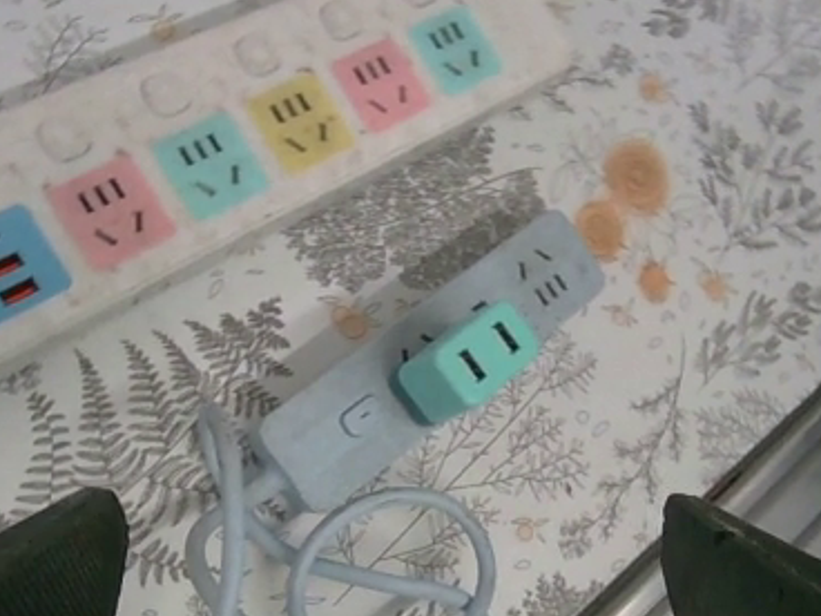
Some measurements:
[request] Turn this picture upside down. Is the white power strip located at [16, 228] then on the left or right of the teal plug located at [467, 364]?
[A] left
[B] right
[reply] B
[request] Which would be the incorrect pick if the instruction was 'take the one on the left in this view', the white power strip located at [16, 228] or the teal plug?
[A] the teal plug
[B] the white power strip
[reply] A
[request] Tearing strips off a print of this image starting at its bottom, which of the grey power strip located at [349, 425] or the white power strip located at [16, 228] is torn away first?
[A] the white power strip
[B] the grey power strip
[reply] B
[request] Suppose a haze effect is added that grows stronger toward the bottom of the picture; which of the white power strip located at [16, 228] or the grey power strip located at [349, 425] looks hazier?
[A] the grey power strip
[B] the white power strip
[reply] A
[request] If you need the longer item, which of the teal plug or the white power strip located at [16, 228] should you not choose?
[A] the teal plug
[B] the white power strip
[reply] A
[request] If a camera held a short fixed distance away must tile images to capture a whole object, which of the white power strip located at [16, 228] or the teal plug would need more tiles?
[A] the teal plug
[B] the white power strip
[reply] B
